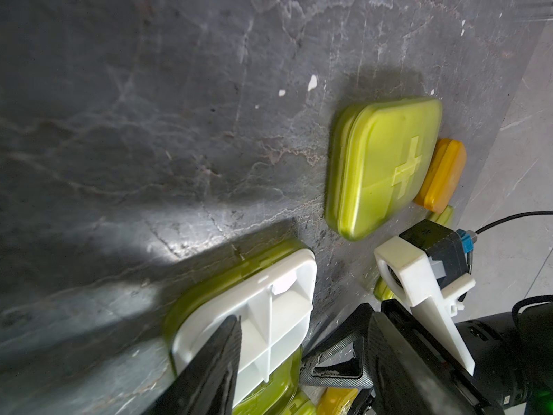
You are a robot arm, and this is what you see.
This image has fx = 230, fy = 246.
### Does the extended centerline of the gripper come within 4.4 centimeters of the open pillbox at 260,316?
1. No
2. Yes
2. Yes

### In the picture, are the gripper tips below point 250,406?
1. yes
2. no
2. no

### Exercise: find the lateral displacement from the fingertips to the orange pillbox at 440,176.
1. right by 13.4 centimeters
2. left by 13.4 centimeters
1. right by 13.4 centimeters

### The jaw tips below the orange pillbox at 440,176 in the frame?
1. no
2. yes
2. yes

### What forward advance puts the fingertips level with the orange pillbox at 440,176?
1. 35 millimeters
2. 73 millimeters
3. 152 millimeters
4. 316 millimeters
3. 152 millimeters

